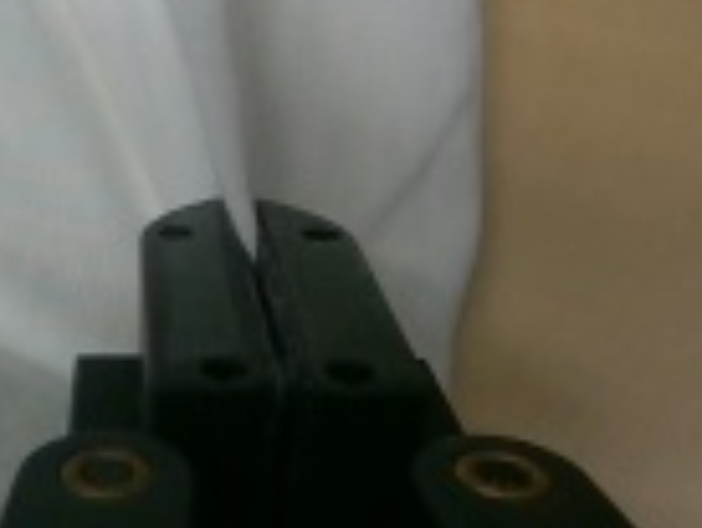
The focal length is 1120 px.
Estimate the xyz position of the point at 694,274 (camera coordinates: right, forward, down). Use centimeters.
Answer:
(3.6, 13.2, 0.1)

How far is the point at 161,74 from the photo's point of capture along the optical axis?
12.0 cm

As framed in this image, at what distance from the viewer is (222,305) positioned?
0.084 meters

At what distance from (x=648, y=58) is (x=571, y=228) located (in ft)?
0.075

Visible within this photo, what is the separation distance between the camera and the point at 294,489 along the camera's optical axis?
0.077 meters

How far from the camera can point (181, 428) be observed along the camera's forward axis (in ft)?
0.248

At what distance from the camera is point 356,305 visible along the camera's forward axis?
86 mm

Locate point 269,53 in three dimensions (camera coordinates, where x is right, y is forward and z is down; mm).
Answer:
(-9, 125, -23)

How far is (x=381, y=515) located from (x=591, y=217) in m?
0.066

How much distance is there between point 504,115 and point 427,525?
69 millimetres

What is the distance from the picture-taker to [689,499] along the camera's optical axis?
0.124 meters

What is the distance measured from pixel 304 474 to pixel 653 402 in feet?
0.203

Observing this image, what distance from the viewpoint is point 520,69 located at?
136mm

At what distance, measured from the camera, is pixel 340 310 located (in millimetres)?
85

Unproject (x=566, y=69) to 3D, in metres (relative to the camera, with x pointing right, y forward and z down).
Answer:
(0.025, 0.141, -0.023)

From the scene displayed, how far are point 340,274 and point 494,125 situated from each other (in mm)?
45

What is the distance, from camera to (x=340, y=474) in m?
0.077
